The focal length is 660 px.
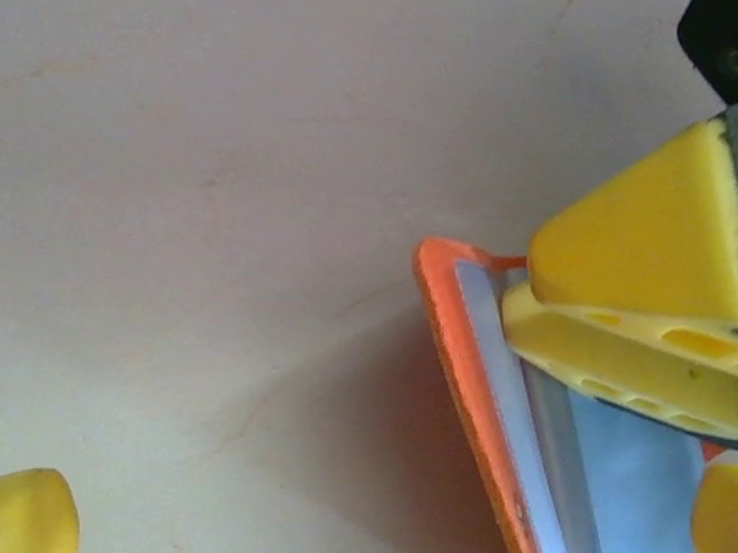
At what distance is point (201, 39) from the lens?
0.508ft

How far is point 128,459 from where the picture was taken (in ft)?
0.443

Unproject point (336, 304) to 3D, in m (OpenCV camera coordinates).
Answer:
(-0.008, 0.007, 0.161)

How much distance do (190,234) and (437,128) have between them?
0.251ft

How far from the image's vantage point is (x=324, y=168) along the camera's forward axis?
0.165 meters

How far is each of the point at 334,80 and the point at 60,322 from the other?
0.293 feet

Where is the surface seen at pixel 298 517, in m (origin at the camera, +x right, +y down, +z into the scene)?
(-0.016, 0.055, 0.150)

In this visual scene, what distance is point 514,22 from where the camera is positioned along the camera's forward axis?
20.2 centimetres

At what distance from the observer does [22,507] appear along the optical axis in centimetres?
8.4

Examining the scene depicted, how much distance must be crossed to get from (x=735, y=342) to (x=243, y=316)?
99mm

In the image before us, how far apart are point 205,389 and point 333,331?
0.033 metres

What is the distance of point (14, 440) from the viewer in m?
0.126

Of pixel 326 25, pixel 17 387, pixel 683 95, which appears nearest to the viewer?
pixel 17 387

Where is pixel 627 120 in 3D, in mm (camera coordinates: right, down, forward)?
(88, -53, 220)

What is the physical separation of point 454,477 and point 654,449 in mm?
59

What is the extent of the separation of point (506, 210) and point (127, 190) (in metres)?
0.104

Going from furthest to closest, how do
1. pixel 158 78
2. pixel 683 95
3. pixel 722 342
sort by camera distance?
pixel 683 95 > pixel 158 78 > pixel 722 342

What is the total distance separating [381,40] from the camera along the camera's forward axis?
0.178m

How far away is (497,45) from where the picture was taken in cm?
19.8

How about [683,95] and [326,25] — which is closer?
[326,25]

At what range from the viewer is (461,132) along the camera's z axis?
0.186 m

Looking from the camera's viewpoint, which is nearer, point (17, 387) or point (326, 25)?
point (17, 387)

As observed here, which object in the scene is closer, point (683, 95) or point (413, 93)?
point (413, 93)
